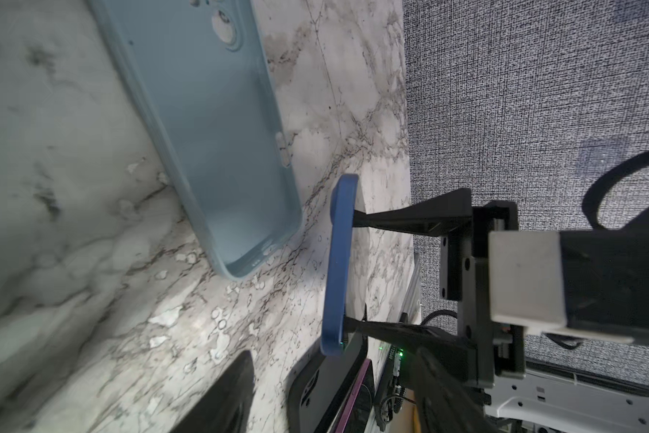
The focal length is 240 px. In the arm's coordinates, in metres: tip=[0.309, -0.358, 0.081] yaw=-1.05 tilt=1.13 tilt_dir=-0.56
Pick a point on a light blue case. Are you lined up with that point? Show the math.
Light blue case: pixel (197, 80)
Going straight down, the gripper lands at: (207, 326)
Error right in the image ≈ -0.005 m
Error up in the image ≈ 0.116 m
Image right, in the arm's axes = (cos(yaw), sin(yaw)) = (cos(-1.05), sin(-1.05)) = (0.498, -0.867)
Image up, in the arm's axes = (-sin(yaw), cos(yaw)) = (0.867, 0.498)
Move = error right × image right + error up × image up = -0.005 × (0.498, -0.867) + 0.116 × (0.867, 0.498) = (0.098, 0.062) m
Goal = tip + move = (0.309, -0.358) + (0.098, 0.062) = (0.407, -0.296) m
Length of the move = √(0.098² + 0.062²) = 0.116 m
Lined up (within 0.02 m)? 0.116 ≥ 0.02, so no
